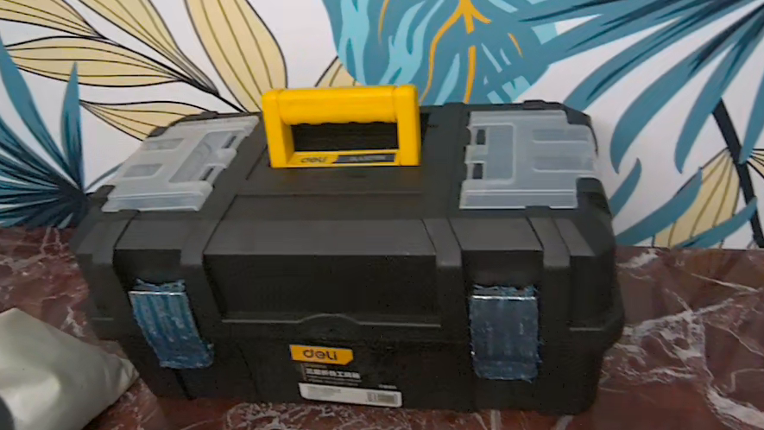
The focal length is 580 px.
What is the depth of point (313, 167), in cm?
46.7
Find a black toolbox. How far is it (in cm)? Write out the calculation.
Position in the image: (354, 276)
Endpoints: (76, 233), (614, 255)
Span in pixels = √((614 − 76)² + (255 − 233)²) = 538 px
Real span ≈ 39.1 cm
Depth = focal length × real span ÷ span in pixels = 580 × 39.1 ÷ 538 = 42.2 cm
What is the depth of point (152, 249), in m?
0.423
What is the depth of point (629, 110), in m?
0.576
